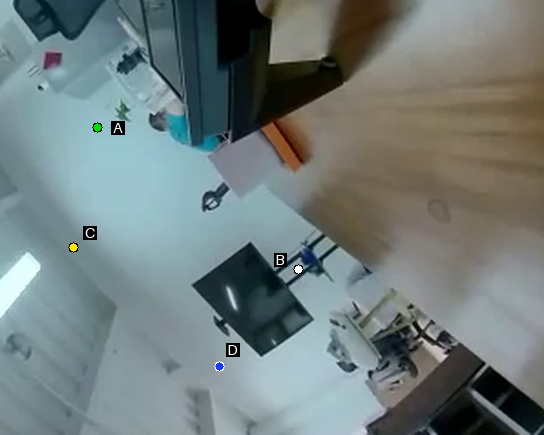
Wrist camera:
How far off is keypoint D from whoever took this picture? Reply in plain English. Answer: About 3.85 m from the camera.
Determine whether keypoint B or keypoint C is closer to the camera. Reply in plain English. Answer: Keypoint C.
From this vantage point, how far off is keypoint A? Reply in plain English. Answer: 2.32 m from the camera.
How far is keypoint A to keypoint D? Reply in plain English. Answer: Somewhere around 3.56 m.
